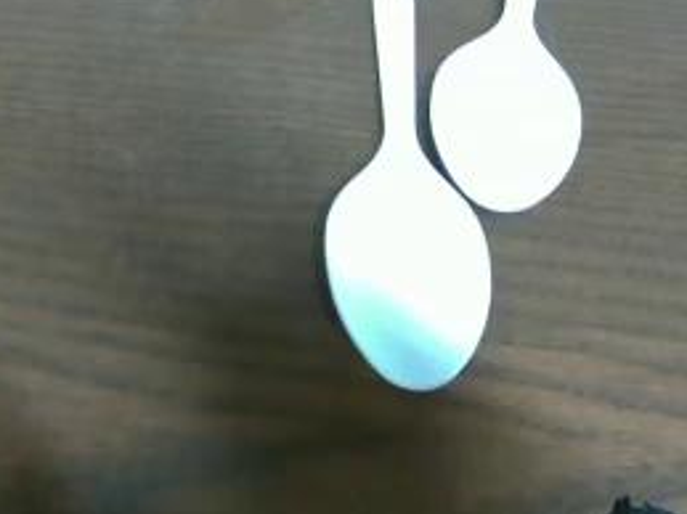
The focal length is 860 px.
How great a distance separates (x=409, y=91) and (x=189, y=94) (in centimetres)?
5.9

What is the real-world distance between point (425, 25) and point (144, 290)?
0.114 meters

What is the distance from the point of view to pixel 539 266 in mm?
221

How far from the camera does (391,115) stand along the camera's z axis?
0.763 feet

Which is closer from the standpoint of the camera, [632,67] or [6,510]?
[6,510]

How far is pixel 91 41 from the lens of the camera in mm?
234

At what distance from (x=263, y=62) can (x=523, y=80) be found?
69mm

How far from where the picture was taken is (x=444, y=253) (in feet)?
0.687

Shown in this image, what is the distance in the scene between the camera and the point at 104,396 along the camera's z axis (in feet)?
0.617

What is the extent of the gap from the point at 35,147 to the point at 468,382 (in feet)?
0.401

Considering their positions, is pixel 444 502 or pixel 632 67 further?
pixel 632 67

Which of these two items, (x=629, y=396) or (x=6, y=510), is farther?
(x=629, y=396)

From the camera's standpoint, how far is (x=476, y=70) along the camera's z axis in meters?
0.237

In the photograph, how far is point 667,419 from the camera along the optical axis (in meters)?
0.206

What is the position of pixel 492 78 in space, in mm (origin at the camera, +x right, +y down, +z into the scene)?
(38, -47, 236)

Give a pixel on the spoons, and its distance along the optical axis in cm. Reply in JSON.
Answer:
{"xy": [409, 247], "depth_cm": 20.9}

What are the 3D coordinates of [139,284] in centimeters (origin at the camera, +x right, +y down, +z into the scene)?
(-4.9, 0.7, 20.2)

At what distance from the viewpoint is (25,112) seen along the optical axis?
0.220m
